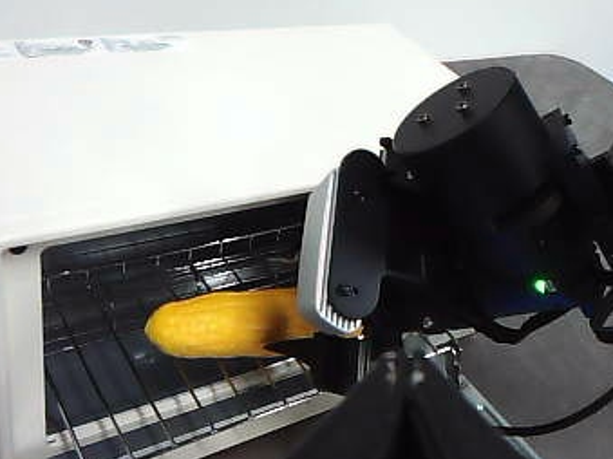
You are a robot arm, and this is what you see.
Q1. Guess how far the spot at (x=485, y=51) is from the lens. Give it in m. Number only.
A1. 1.179

Q2. Do you have the corn in sight?
A2. Yes.

